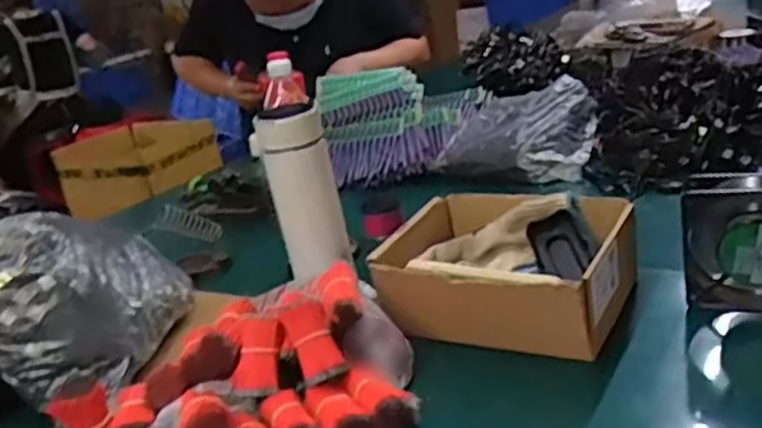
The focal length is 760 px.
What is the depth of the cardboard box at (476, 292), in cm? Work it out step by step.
Edges: (369, 271), (636, 280)
Real size ≈ 26.7 cm
Apparent size = √((636 − 369)² + (280 − 271)²) = 267 px
Depth = focal length × real size ÷ apparent size = 760 × 26.7 ÷ 267 = 76.0 cm
